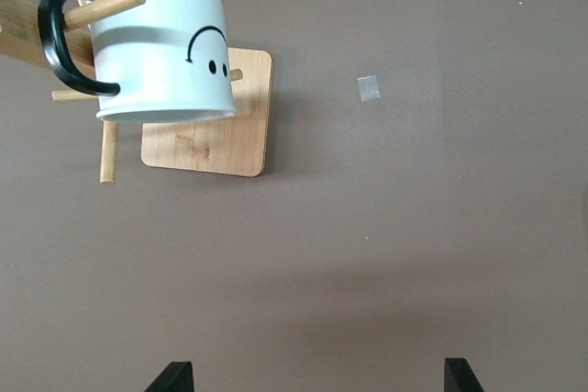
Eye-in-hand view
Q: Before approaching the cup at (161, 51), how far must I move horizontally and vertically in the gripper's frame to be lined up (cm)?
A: You'd move 10.5 centimetres to the left and 15.1 centimetres up.
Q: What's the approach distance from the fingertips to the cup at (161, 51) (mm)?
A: 109 millimetres more.
